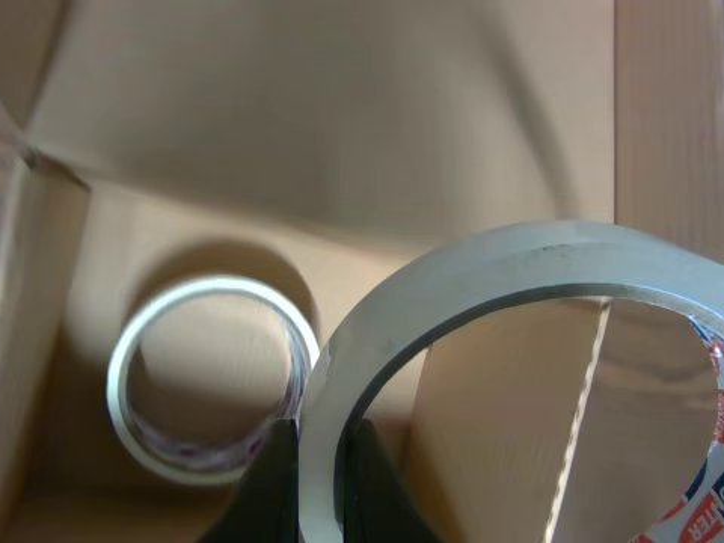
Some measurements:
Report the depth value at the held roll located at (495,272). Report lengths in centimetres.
Approx. 8 cm
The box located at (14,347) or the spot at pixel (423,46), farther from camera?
The spot at pixel (423,46)
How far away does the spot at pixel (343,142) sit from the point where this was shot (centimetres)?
Approx. 24 cm
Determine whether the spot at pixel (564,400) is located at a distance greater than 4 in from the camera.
Yes
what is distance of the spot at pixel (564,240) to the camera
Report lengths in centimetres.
Approx. 8 cm
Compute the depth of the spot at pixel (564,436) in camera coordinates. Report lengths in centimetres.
Approx. 19 cm
